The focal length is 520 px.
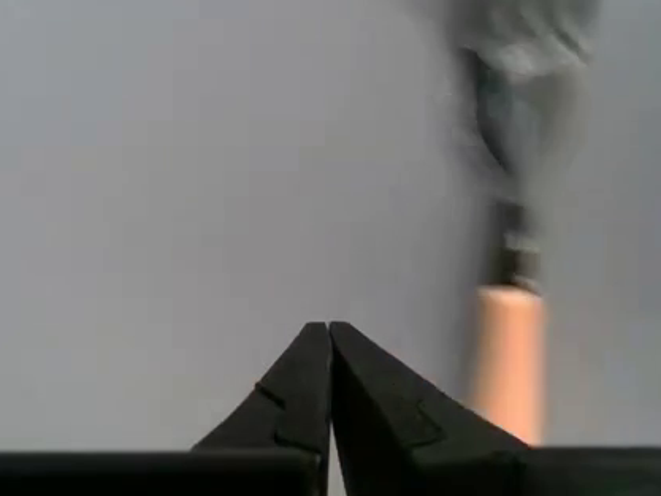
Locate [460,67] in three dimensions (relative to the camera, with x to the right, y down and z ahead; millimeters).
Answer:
(28, -40, 116)

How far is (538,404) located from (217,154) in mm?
104

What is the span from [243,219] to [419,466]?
0.090 metres

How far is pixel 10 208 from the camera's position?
0.143 m

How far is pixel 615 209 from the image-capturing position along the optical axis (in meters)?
0.121

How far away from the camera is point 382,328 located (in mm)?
137

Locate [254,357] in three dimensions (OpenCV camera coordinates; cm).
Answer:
(-2.2, 3.1, 14.5)

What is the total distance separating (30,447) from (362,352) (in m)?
0.146

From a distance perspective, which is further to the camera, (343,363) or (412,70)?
(412,70)

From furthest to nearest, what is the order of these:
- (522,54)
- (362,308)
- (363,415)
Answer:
(362,308), (522,54), (363,415)

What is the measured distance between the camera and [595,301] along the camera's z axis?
0.420ft

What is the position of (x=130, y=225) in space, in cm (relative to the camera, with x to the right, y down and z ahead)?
(-5.6, -0.6, 13.9)

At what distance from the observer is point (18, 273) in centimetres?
14.9

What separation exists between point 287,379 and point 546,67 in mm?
87

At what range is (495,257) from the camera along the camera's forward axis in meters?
0.127

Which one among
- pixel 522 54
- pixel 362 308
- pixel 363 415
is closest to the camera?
pixel 363 415

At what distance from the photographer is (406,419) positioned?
6.6cm

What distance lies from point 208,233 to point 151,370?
49mm

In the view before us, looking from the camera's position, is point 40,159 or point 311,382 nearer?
point 311,382

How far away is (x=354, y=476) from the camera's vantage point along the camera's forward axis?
8.4cm

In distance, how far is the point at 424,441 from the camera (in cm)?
6.0

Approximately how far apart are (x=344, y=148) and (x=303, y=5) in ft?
0.109
